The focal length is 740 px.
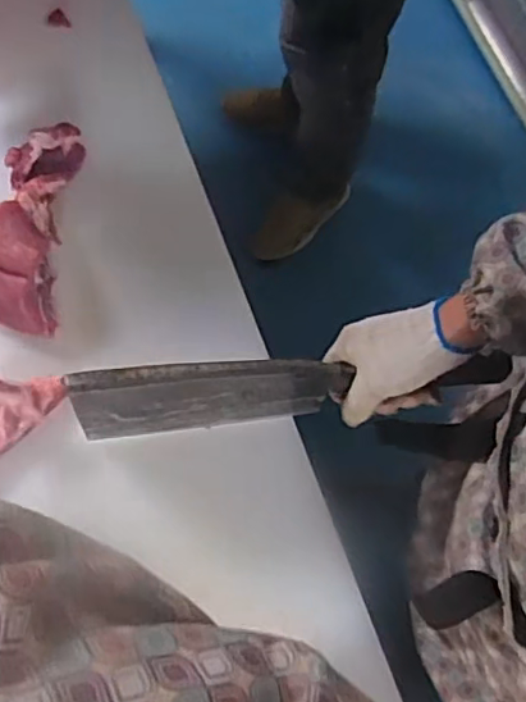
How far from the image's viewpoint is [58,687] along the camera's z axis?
24.4cm

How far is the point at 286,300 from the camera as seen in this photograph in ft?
5.436

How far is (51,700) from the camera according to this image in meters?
0.239

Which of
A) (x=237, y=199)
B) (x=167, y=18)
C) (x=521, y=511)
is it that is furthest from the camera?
(x=167, y=18)

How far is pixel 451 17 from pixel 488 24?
0.285 feet

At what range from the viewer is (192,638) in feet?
0.934

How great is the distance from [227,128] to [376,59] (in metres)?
0.550

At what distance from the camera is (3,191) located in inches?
31.94

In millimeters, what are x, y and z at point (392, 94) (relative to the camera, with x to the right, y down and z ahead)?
(291, -577, 1697)

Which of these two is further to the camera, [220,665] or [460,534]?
[460,534]

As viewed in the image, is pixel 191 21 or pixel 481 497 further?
pixel 191 21

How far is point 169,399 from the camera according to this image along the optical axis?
0.644m

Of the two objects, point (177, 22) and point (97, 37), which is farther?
point (177, 22)

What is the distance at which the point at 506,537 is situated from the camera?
18.45 inches

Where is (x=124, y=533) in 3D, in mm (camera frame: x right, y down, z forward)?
(-137, 181, 727)

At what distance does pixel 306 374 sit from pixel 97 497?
253mm

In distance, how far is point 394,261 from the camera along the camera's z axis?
1.693 meters

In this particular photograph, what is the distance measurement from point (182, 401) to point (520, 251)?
0.308 m

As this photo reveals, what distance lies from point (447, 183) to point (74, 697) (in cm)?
157.5

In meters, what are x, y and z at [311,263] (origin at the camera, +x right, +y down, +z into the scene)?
(0.108, -0.194, 1.659)

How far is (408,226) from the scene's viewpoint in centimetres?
167.4

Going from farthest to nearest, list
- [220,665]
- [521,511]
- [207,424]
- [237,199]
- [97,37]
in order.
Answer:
[237,199] > [97,37] > [207,424] > [521,511] > [220,665]

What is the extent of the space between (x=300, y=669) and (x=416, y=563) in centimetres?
48.6
